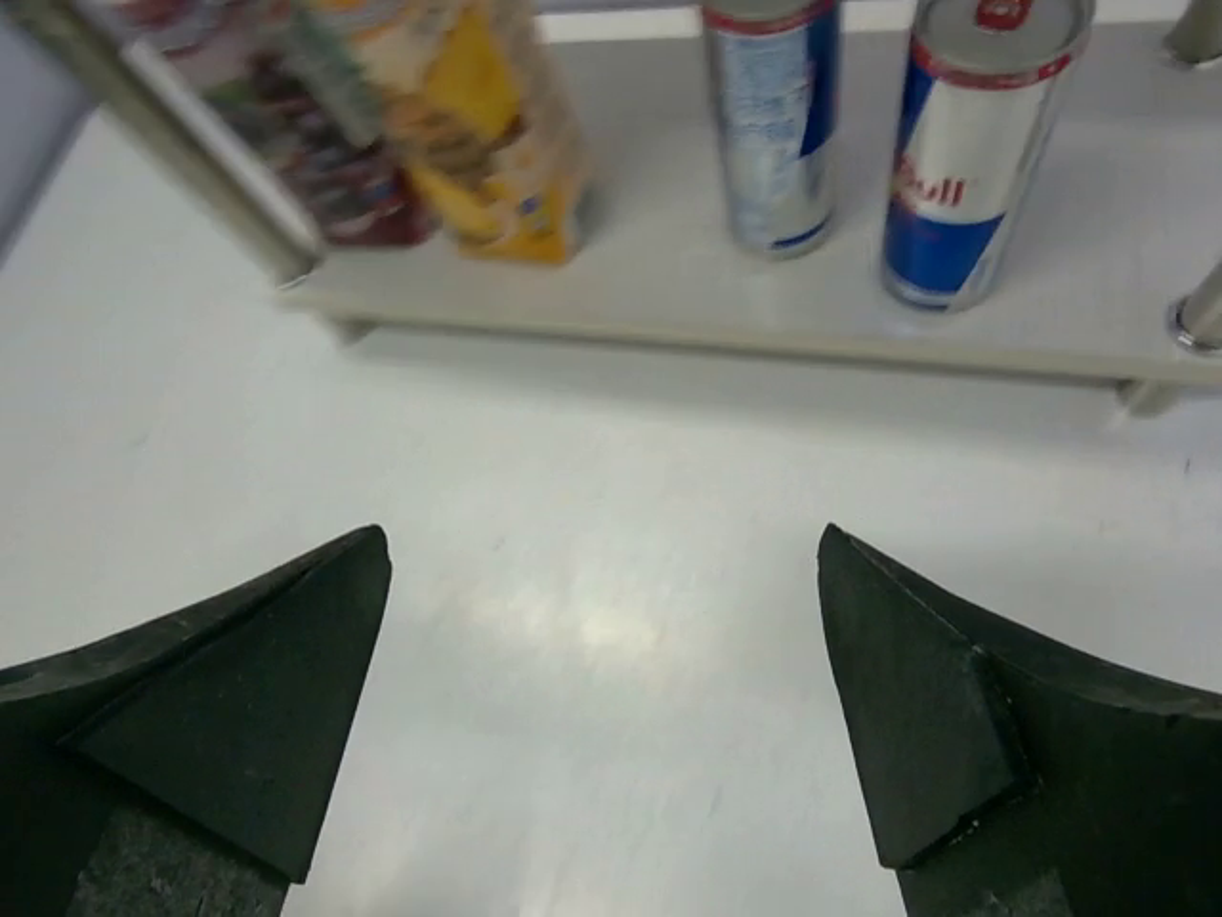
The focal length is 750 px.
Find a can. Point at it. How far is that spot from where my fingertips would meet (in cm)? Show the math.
Where the fingertips would meet: pixel (600, 548), depth ≈ 14.9 cm
Can: pixel (990, 62), depth ≈ 22.6 cm
Forward = object depth − fingertip depth = 22.6 − 14.9 = 7.7 cm
Right of the fingertips ≈ 11.6 cm
Down from the fingertips ≈ -13.8 cm
Straight-line distance = √(forward² + right² + down²) = √(7.7² + 11.6² + (-13.8)²) = 19.6 cm
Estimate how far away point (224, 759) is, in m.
0.09
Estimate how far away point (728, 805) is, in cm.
34.1
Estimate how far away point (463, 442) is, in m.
0.45
